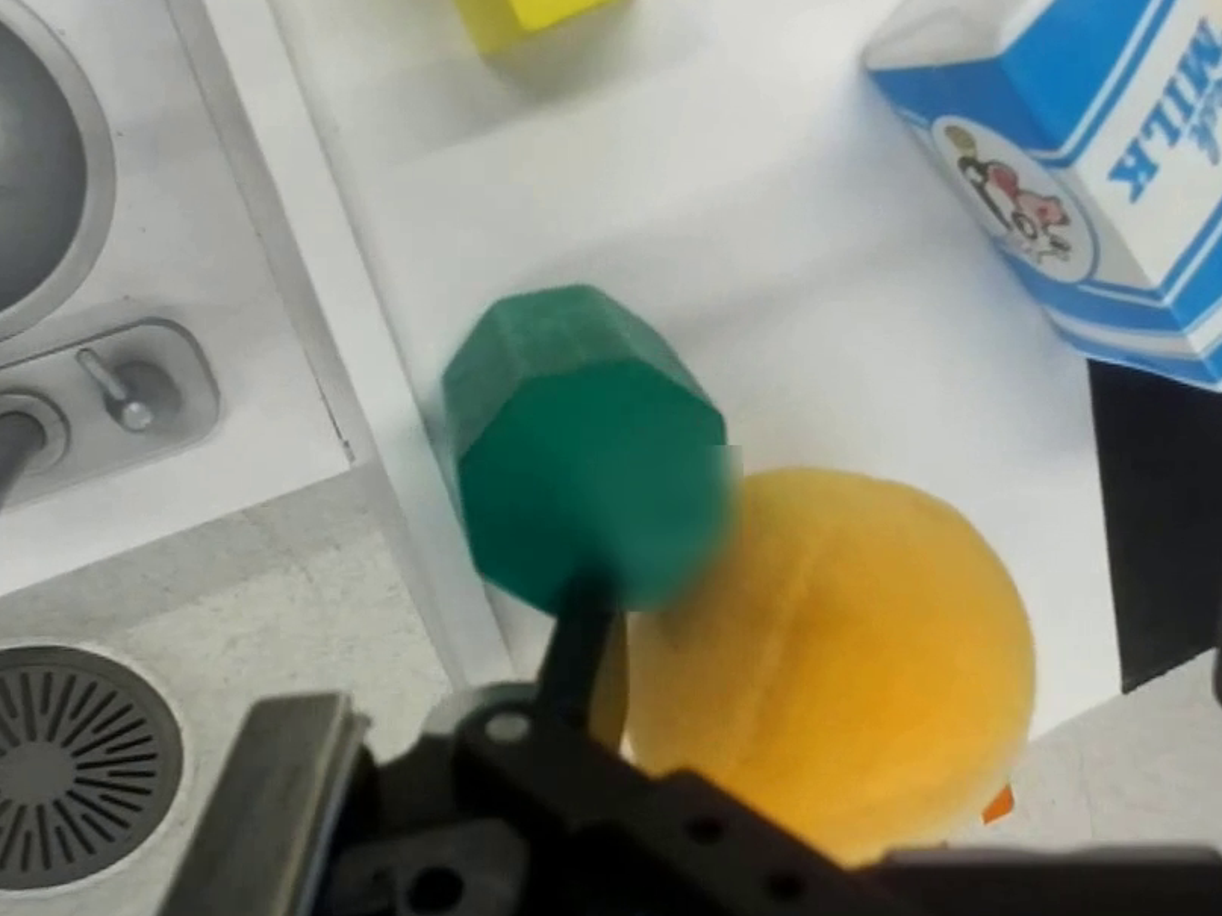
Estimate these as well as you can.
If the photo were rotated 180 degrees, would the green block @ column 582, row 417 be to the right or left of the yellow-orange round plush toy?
right
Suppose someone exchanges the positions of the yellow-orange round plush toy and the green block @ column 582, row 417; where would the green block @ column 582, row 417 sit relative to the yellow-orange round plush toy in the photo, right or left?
right
